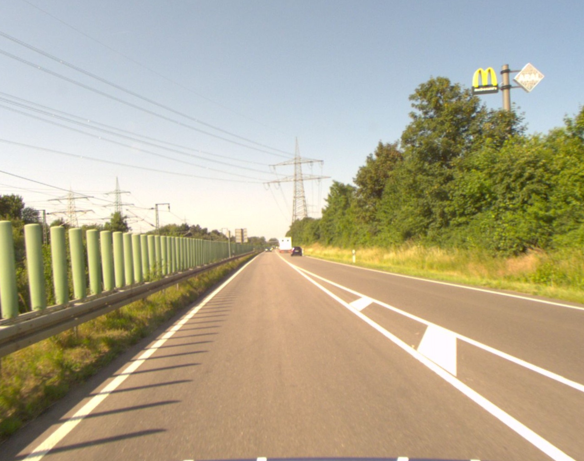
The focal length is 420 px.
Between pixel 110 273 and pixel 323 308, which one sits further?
pixel 323 308

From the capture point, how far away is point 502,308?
34.0ft

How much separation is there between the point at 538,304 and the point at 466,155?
15.1m

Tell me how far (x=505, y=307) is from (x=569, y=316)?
1.50 meters

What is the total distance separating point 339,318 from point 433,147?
1812 cm

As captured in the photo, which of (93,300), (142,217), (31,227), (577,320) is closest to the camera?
(93,300)

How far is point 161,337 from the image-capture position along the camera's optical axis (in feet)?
25.3

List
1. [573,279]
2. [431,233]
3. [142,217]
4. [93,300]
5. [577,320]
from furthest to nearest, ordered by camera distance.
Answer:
[142,217] → [431,233] → [573,279] → [577,320] → [93,300]

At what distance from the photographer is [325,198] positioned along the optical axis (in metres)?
70.1

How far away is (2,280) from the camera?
15.7 feet

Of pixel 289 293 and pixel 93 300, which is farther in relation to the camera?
pixel 289 293

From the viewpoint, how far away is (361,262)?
35.0 meters

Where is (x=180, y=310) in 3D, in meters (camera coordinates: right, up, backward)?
(-2.94, -2.08, -10.62)

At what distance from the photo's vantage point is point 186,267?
1588cm

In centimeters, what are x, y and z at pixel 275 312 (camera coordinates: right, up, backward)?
(-43, -205, -1029)

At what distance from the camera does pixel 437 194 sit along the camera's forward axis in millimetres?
24789

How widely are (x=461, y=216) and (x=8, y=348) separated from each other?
902 inches

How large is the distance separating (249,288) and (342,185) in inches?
1932

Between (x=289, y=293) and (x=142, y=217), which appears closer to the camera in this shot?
(x=289, y=293)

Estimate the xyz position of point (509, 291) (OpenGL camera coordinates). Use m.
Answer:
(6.72, -1.93, -13.49)

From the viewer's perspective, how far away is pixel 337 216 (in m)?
62.2

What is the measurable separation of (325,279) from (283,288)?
374 cm

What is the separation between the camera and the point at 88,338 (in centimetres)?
683
